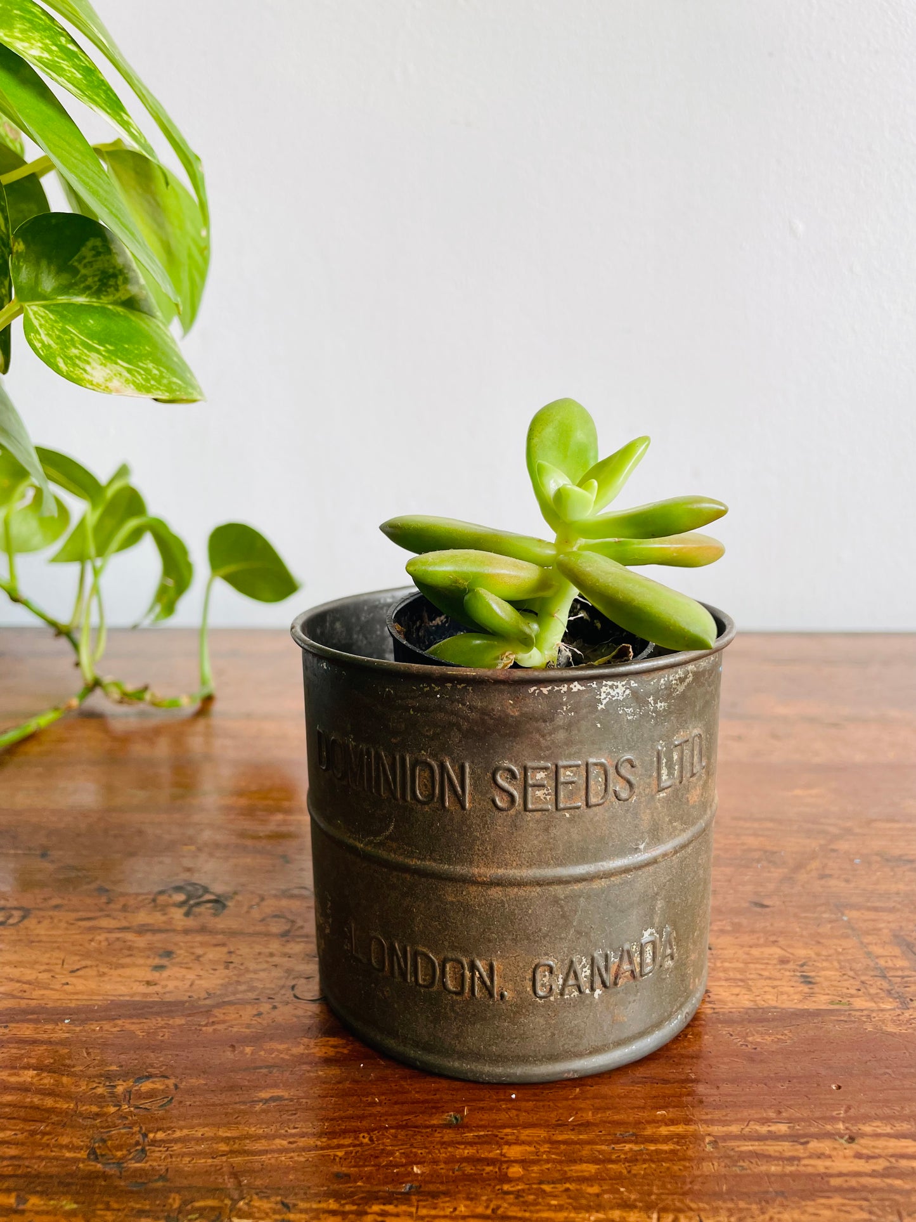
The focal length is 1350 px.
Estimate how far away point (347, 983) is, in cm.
33.5
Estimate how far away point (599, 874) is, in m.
0.312
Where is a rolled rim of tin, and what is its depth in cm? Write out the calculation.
Position in the image: (491, 673)
Endpoints: (293, 637), (718, 652)
Size in the image = √((718 - 293)² + (652 - 637)²) = 425 px
Real size ≈ 9.5 cm
Distance from the camera = focal length · real size / size in the image = 1350 · 9.5 / 425 = 30.2 cm
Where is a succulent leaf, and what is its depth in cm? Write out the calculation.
Position in the image: (464, 538)
Endpoints: (380, 527), (556, 552)
Size in the image = √((556 - 380)² + (552 - 527)²) = 178 px
Real size ≈ 4.2 cm
Distance from the camera = focal length · real size / size in the image = 1350 · 4.2 / 178 = 31.9 cm
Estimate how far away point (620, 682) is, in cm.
30.4
